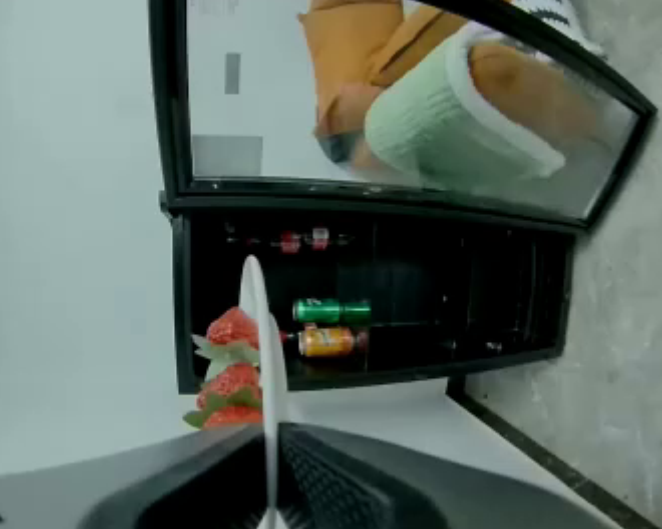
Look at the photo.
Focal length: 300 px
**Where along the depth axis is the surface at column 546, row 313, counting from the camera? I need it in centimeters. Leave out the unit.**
87.9

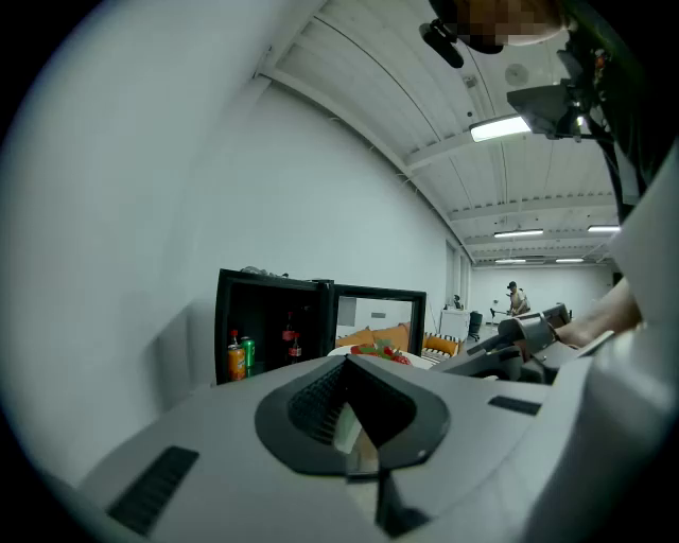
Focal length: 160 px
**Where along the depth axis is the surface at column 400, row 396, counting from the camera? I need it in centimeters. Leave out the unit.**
5.7

